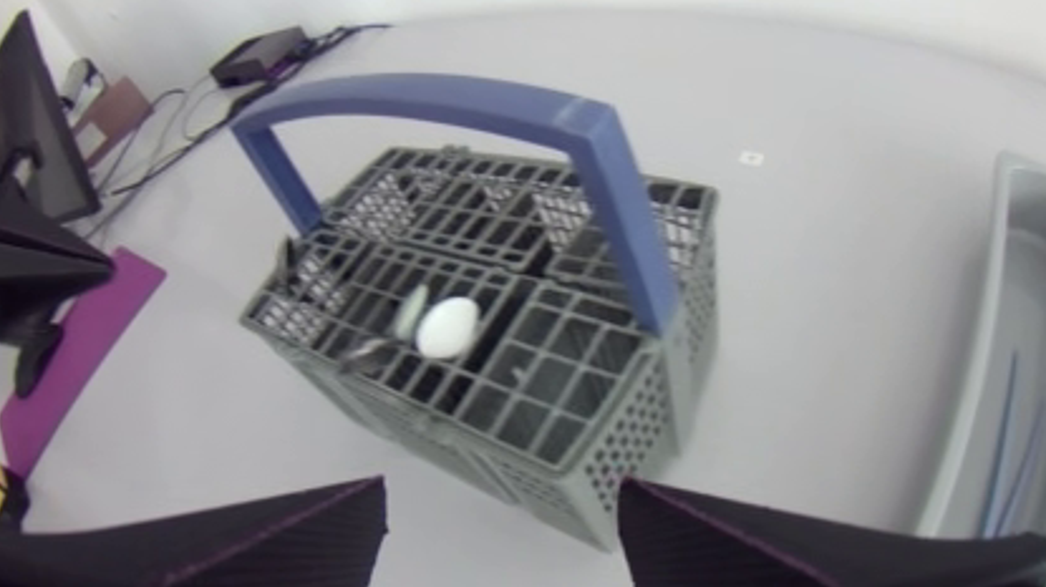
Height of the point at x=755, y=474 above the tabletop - 0.000 m
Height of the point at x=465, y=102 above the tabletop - 0.212 m
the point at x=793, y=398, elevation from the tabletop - 0.000 m
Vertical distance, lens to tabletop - 0.292 m
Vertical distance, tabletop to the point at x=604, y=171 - 0.194 m
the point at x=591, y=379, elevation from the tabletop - 0.119 m
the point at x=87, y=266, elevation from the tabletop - 0.210 m
